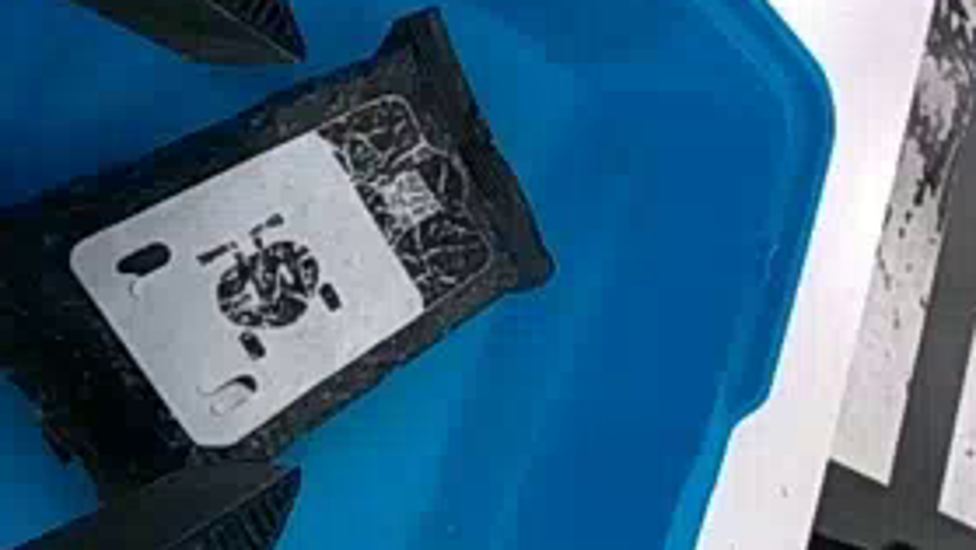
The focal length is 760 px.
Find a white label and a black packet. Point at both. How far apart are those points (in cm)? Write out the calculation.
White label: pixel (246, 285), depth: about 18.1 cm
Black packet: pixel (393, 110), depth: about 20.9 cm
Gap in the image plane: about 5.5 cm
Depth gap = 20.9 - 18.1 = 2.8 cm
Straight-line distance = sqrt(gap in the image plane^2 + depth gap^2) = sqrt(5.5^2 + 2.8^2) = 6.2 cm
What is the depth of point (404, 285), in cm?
20.6
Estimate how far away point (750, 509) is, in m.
0.366
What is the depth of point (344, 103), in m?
0.202
